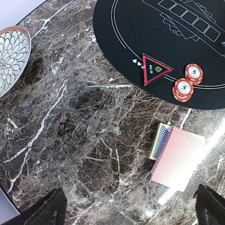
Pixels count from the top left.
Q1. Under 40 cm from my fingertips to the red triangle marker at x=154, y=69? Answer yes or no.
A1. yes

